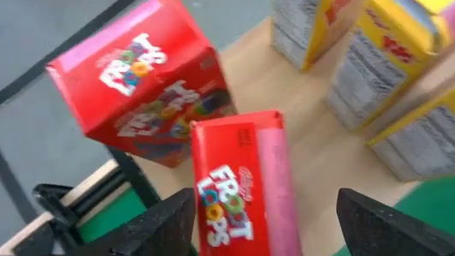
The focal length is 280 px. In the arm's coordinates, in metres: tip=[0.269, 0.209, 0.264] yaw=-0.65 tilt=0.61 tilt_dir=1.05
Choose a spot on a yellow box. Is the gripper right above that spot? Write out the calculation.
Yellow box: pixel (451, 139)
Going straight down, the gripper lands at: (267, 200)
Offset right in the image ≈ 0.093 m
Offset up in the image ≈ 0.031 m
Image right, in the arm's axes = (cos(yaw), sin(yaw)) = (cos(-0.65), sin(-0.65)) = (0.796, -0.605)
Image up, in the arm's axes = (-sin(yaw), cos(yaw)) = (0.605, 0.796)
Move = offset right × image right + offset up × image up = 0.093 × (0.796, -0.605) + 0.031 × (0.605, 0.796) = (0.093, -0.032) m
New position = tip + move = (0.269, 0.209) + (0.093, -0.032) = (0.362, 0.177) m
Distance to move = √(0.093² + (-0.032)²) = 0.098 m
Lined up (within 0.02 m)? 0.098 ≥ 0.02, so no
